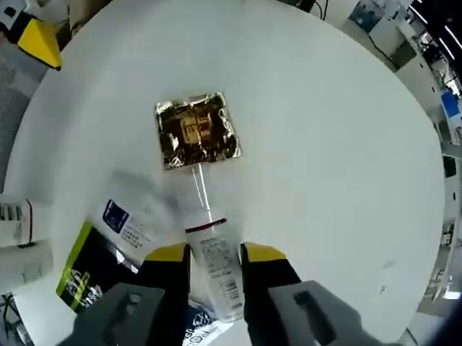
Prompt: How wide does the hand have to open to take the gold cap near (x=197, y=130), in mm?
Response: 62 millimetres

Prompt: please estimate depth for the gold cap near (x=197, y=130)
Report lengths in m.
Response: 0.143 metres

